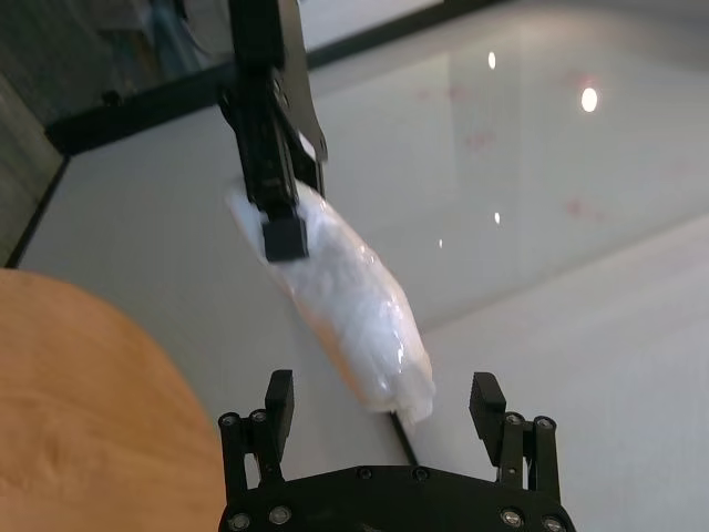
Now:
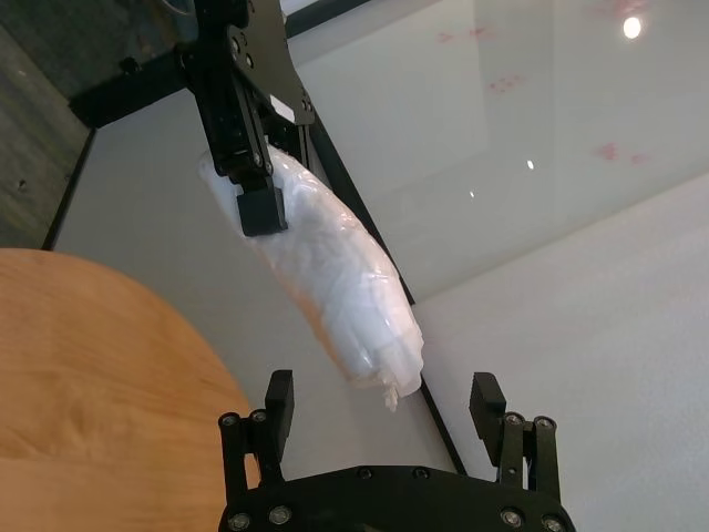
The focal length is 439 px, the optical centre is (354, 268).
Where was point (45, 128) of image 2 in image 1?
[18, 152]
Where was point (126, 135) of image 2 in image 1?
[102, 165]
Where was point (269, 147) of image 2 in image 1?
[295, 180]
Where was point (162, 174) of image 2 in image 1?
[137, 206]
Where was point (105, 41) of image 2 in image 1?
[88, 73]
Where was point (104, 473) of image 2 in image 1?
[75, 511]
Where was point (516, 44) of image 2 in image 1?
[489, 106]
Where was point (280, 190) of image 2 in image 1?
[304, 220]
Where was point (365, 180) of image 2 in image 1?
hidden
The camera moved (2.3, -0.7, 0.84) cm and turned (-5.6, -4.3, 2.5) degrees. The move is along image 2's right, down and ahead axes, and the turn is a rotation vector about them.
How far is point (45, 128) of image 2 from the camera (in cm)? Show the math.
In image 1: (18, 152)
Lens distortion: small
With the camera's turn undone = (18, 152) rotated by (5.6, 4.3, -2.5) degrees = (54, 126)
Parallax in x = 54 - 45 = 9 px, too small to triangulate
Estimated depth ≈ 178.5 cm
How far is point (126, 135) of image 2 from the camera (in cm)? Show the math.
In image 1: (102, 165)
Lens distortion: small
With the camera's turn undone = (102, 165) rotated by (5.6, 4.3, -2.5) degrees = (133, 134)
Parallax in x = 133 - 126 = 7 px, too small to triangulate
Estimated depth ≈ 194.4 cm
